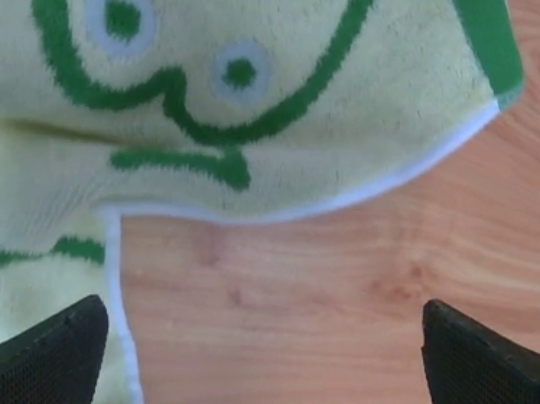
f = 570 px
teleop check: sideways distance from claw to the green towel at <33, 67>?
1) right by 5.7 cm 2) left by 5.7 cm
2
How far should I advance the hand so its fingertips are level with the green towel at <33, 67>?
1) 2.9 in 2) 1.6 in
2
